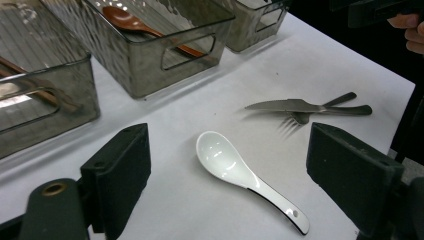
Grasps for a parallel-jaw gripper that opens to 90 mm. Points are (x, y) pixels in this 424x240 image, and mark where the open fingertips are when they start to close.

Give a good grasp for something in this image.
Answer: [[292, 92], [322, 131]]

